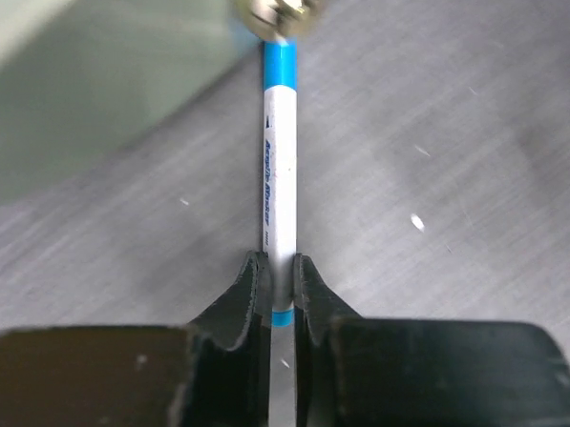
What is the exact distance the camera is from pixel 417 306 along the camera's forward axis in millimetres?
156

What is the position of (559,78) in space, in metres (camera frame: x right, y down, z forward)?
(0.116, -0.057, 0.156)

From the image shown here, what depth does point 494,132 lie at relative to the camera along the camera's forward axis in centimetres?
15.5

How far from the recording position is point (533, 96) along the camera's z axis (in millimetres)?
155

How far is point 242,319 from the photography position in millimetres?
83

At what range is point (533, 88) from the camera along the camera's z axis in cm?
15.5

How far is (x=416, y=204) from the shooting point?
0.155 metres

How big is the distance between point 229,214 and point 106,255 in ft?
0.172

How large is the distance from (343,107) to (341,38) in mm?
28

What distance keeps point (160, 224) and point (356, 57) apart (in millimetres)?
105

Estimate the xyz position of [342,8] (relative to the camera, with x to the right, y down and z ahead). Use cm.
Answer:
(2.3, -8.4, 15.3)

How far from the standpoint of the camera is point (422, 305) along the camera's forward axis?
0.510 feet

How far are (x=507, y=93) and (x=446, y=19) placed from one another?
0.132 ft

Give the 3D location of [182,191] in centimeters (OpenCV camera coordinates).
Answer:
(-4.1, -0.9, 15.2)

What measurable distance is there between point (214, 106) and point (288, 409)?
129 millimetres

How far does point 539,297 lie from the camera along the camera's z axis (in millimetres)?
157

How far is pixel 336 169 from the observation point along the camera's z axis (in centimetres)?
15.4
